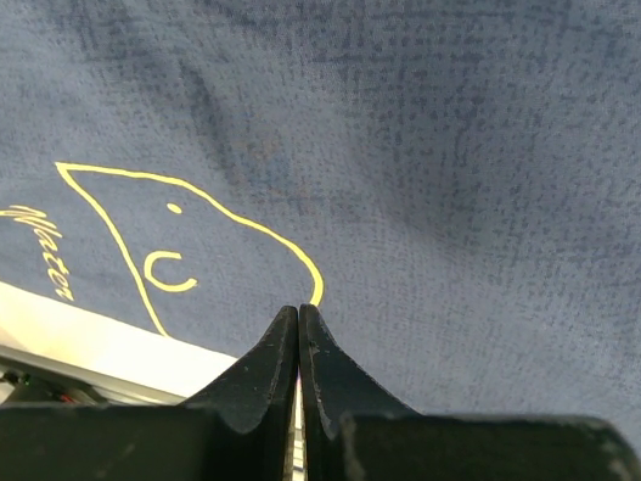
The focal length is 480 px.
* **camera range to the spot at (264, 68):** 5.1 in
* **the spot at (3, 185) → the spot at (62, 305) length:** 5.7 in
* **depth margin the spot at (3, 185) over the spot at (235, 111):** 3.6 in
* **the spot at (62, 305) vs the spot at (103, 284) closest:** the spot at (103, 284)
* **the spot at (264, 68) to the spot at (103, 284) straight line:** 8.1 in
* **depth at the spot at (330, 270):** 7.5 in
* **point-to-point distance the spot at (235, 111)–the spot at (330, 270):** 2.9 in
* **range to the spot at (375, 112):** 5.1 in
